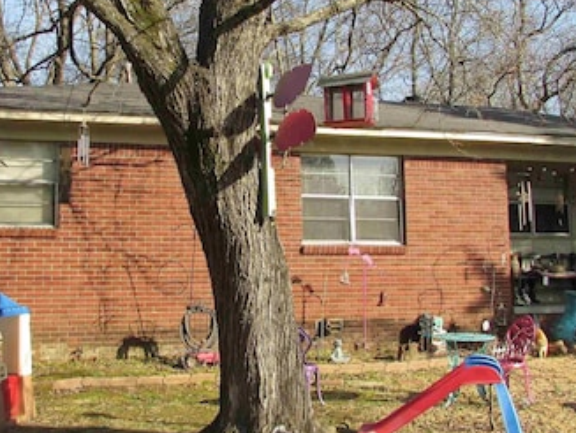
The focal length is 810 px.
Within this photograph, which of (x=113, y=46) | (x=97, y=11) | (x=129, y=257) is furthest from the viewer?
(x=113, y=46)

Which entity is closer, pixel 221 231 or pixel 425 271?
pixel 221 231

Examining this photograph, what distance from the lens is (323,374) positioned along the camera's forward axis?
33.7 feet

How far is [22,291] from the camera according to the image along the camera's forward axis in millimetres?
10732

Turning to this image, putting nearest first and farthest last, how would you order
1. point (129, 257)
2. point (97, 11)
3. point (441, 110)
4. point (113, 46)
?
point (97, 11) → point (129, 257) → point (441, 110) → point (113, 46)

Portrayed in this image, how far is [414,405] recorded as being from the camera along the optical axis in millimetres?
5634

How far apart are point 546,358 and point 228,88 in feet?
26.3

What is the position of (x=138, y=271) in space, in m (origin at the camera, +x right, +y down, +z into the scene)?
(-2.09, 0.77, 11.31)

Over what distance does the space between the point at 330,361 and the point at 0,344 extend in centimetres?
479

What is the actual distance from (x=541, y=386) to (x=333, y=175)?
14.7ft

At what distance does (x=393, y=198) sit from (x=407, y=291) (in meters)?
1.47

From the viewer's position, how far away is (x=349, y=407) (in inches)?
328

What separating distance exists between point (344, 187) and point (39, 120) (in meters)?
4.66

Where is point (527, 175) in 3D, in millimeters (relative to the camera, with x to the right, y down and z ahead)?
(4508, -789, 15402)

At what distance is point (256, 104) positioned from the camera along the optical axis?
5.98m

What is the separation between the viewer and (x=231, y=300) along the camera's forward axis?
229 inches

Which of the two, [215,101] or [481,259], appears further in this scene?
[481,259]

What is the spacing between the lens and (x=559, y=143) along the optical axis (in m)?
13.3

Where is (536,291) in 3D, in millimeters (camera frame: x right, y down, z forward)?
(4665, 1397, 15474)

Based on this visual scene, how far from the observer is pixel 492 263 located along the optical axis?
43.5 feet

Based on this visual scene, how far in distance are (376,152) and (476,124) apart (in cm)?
195

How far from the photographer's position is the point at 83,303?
1104cm

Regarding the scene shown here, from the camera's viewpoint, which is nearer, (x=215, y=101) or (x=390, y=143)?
(x=215, y=101)
